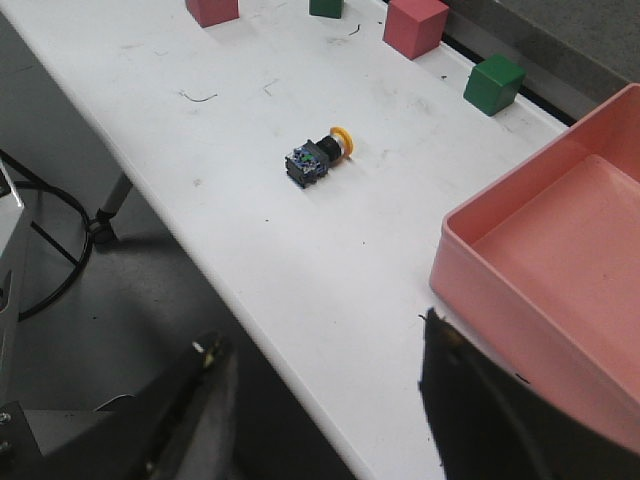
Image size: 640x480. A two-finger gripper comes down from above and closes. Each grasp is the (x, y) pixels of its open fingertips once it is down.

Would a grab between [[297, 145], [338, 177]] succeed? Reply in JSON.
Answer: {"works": true}

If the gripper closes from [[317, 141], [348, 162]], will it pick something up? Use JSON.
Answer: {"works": true}

